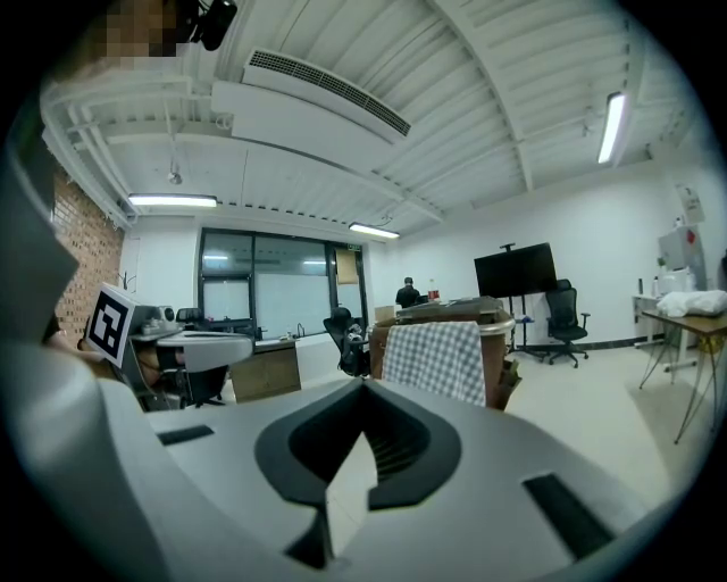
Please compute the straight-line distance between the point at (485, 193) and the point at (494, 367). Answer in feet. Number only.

12.1

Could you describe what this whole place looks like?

It is a bright indoor workspace with white walls, a white ribbed ceiling and long lights overhead. Desks, black office chairs and a large screen on a stand are spread around the room, and a person in dark clothes is near the back. The grey body of the gripper or robot fills the foreground.

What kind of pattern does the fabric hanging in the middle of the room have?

It has a grey and white checked pattern.

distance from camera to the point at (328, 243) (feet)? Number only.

13.1

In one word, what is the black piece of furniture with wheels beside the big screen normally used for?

Sitting

